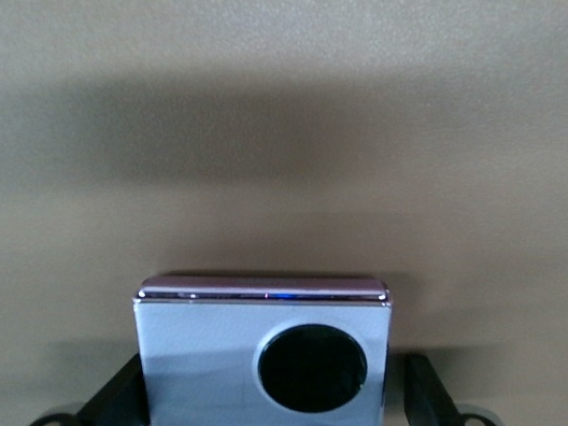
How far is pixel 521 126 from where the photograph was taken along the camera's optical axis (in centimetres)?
11.1

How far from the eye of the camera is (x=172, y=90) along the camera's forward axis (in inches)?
4.45

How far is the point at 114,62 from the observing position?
4.39 inches

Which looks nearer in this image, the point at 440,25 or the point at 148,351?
the point at 440,25

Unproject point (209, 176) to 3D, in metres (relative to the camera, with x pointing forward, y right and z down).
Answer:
(0.121, -0.021, -0.010)

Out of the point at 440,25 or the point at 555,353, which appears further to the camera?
the point at 555,353

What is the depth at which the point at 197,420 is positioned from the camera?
0.13 metres

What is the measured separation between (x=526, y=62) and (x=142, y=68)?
10.2 centimetres

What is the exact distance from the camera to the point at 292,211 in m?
0.12

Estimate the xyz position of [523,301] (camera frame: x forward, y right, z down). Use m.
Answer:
(0.130, 0.077, 0.029)

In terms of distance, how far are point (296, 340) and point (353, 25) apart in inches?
3.41

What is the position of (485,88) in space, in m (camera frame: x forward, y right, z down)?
(0.108, 0.054, -0.034)

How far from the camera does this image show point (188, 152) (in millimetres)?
119

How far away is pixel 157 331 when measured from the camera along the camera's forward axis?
0.12 metres

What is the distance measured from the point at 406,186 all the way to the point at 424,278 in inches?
1.21

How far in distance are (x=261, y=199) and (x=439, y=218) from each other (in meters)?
0.05

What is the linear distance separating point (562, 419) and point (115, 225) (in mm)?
167

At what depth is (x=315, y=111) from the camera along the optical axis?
113mm

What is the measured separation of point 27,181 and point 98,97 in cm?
3.4

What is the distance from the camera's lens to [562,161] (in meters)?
0.11
